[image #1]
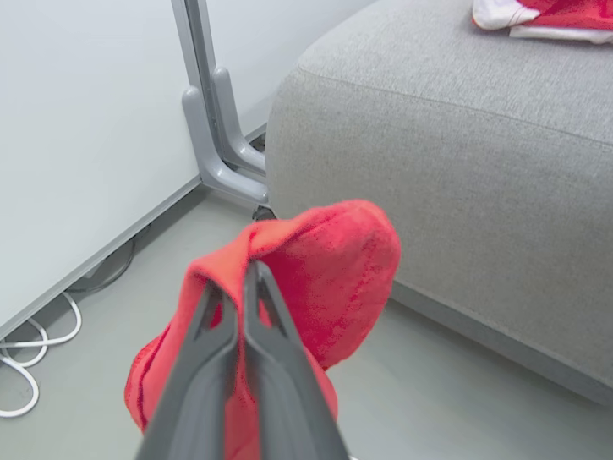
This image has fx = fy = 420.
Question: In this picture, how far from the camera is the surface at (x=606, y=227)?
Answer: 34.4 cm

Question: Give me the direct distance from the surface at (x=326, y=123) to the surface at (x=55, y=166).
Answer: 36.5 cm

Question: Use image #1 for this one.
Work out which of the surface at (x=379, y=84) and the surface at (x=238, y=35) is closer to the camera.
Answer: the surface at (x=379, y=84)

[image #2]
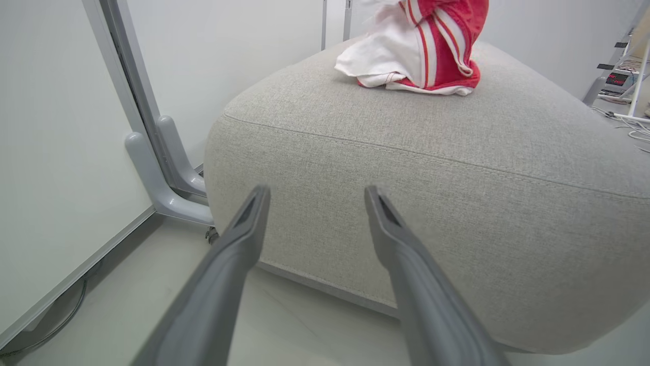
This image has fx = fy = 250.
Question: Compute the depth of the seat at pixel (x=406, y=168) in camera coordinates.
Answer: 24.3 cm

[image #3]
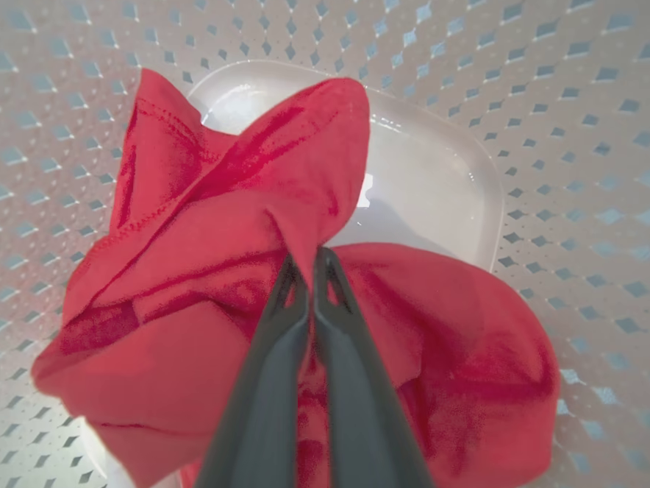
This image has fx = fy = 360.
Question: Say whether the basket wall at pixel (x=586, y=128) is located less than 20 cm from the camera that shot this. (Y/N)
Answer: Y

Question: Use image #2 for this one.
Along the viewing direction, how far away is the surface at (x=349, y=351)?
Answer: 38.9 cm

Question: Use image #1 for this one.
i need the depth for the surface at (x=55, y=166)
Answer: 52.1 cm

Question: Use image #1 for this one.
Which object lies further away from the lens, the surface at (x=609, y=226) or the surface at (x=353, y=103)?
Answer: the surface at (x=353, y=103)

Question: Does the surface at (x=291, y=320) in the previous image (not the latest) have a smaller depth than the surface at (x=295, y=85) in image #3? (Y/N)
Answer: N

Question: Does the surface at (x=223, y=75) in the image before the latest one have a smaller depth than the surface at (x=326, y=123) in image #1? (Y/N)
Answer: N

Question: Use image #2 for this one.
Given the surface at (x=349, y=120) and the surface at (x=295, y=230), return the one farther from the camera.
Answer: the surface at (x=295, y=230)

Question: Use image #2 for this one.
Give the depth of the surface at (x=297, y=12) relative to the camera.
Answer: 99.5 cm

